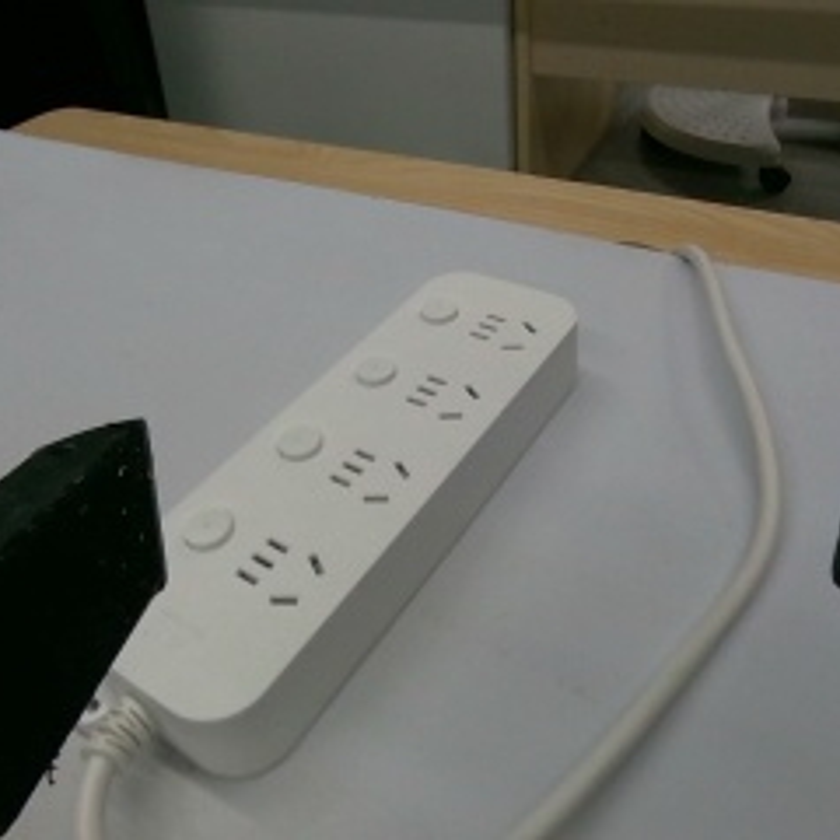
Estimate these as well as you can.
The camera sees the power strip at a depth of 23 cm.
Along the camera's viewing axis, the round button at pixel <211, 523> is 23 cm out.
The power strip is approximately 7 cm in width.
